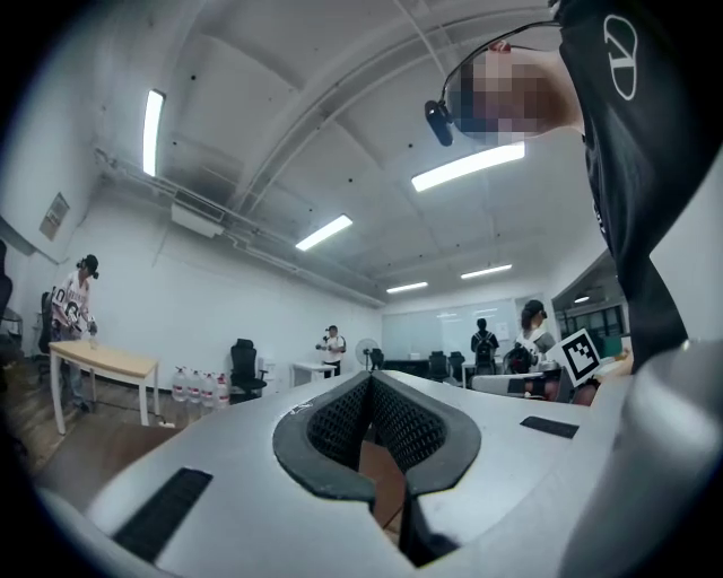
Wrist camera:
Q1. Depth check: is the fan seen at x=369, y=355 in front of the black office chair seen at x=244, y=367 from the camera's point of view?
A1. no

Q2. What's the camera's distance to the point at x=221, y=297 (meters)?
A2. 2.67 meters

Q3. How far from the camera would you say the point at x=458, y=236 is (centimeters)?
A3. 394 centimeters

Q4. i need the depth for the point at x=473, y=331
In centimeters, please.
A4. 444 centimeters

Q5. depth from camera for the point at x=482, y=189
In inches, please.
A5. 99 inches

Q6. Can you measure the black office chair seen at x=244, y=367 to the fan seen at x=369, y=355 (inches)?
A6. 134 inches

